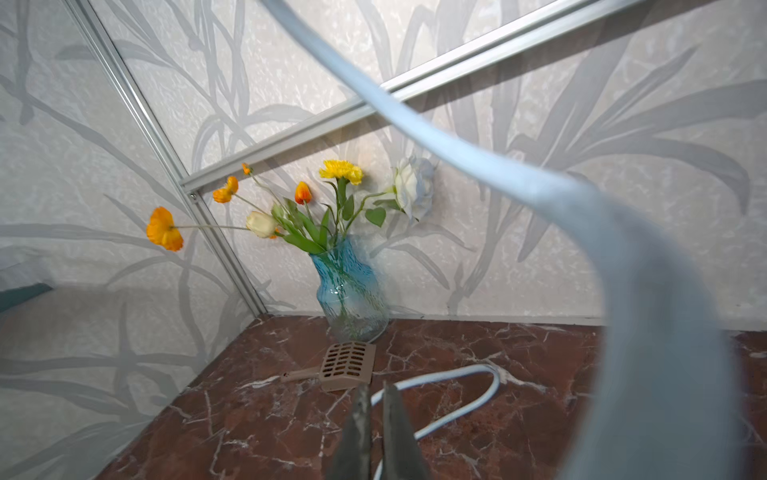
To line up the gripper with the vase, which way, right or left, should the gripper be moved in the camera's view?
left
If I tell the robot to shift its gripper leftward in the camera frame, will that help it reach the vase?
yes
